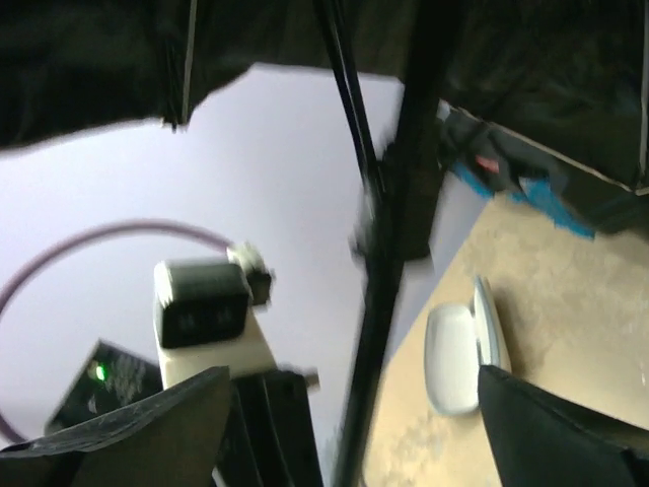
which one is more distant the surface at <556, 350> or the surface at <505, 213>
Answer: surface at <505, 213>
ok so the surface at <368, 410> and the surface at <9, 362>, which one is further away from the camera in this shot
Answer: surface at <9, 362>
What is the distance between the camera and the surface at <438, 343> (millimetres)? Number only.
Answer: 655
Which sits further from the lens, the surface at <8, 332> or the surface at <548, 176>?
Answer: surface at <8, 332>
